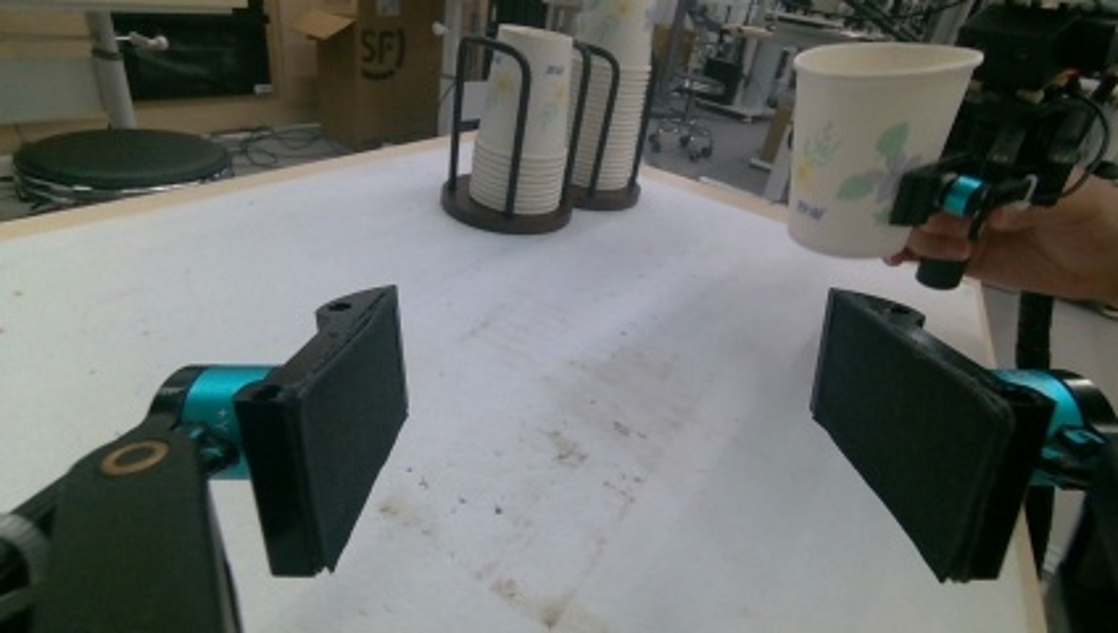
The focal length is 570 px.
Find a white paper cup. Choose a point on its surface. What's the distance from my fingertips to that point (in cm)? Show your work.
Where the fingertips would meet: pixel (611, 348), depth ≈ 11.2 cm
White paper cup: pixel (879, 90), depth ≈ 21.2 cm
Forward = object depth - fingertip depth = 21.2 - 11.2 = 10.0 cm
Right of the fingertips ≈ 11.0 cm
Down from the fingertips ≈ -9.0 cm
Total distance = √(forward² + right² + down²) = √(10.0² + 11.0² + (-9.0)²) = 17.4 cm
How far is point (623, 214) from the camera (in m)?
0.513
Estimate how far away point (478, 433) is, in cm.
24.4
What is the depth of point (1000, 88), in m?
0.272
